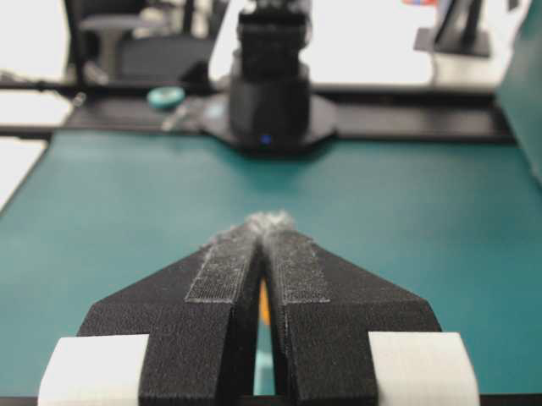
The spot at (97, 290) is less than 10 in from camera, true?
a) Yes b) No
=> b
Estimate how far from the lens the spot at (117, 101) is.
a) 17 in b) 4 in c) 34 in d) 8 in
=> c
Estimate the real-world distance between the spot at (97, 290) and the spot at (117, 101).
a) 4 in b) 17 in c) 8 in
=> b
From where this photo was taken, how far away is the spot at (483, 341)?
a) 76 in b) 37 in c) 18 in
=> c
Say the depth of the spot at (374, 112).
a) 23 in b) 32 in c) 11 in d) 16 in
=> b
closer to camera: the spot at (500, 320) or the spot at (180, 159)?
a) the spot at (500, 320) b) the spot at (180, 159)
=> a
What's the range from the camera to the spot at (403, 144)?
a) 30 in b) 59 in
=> a
